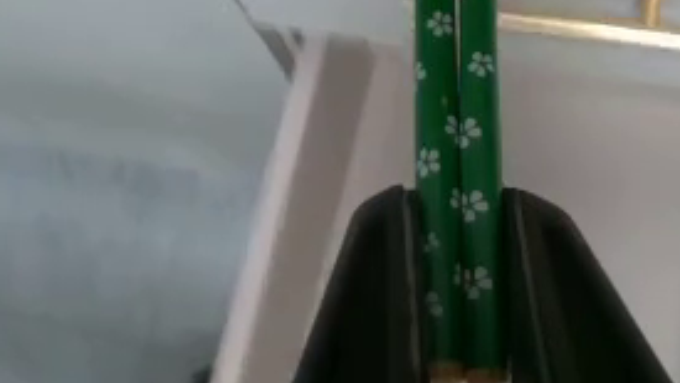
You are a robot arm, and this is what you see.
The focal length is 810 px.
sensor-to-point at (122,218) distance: 118.5 cm
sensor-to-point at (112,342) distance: 115.1 cm
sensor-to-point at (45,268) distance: 119.5 cm
